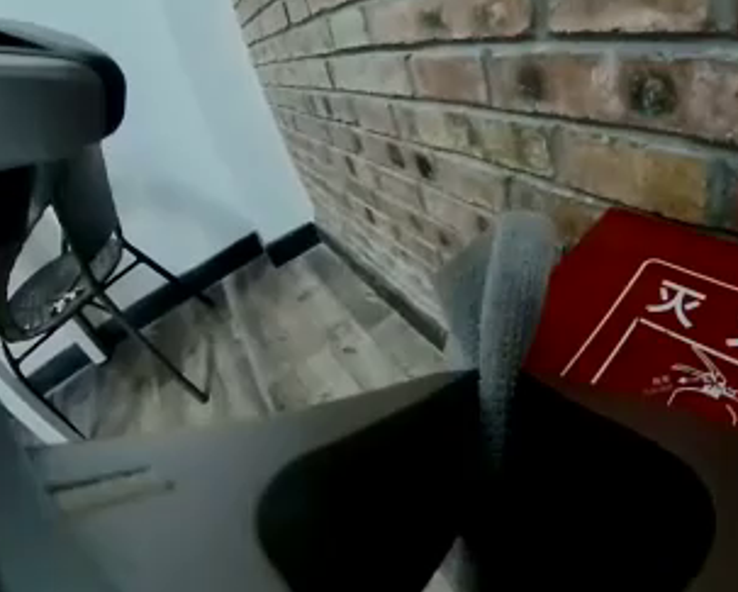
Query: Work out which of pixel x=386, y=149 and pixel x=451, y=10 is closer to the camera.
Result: Pixel x=451, y=10
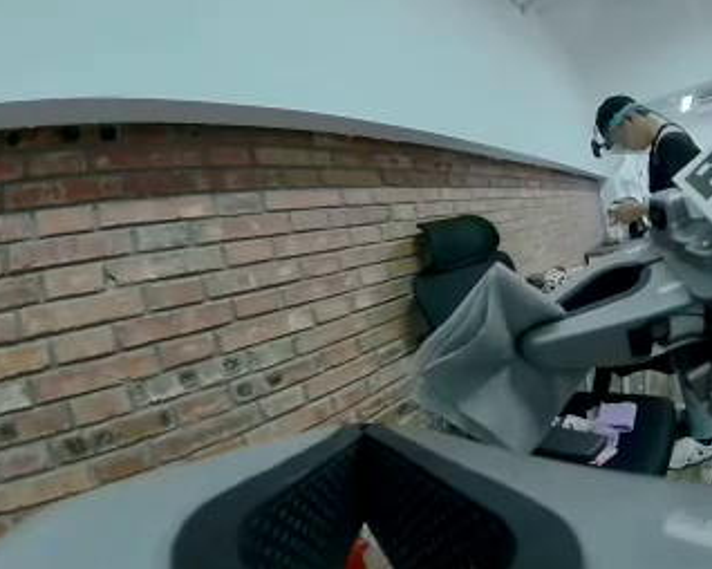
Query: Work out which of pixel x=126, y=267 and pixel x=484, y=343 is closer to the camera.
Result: Pixel x=484, y=343
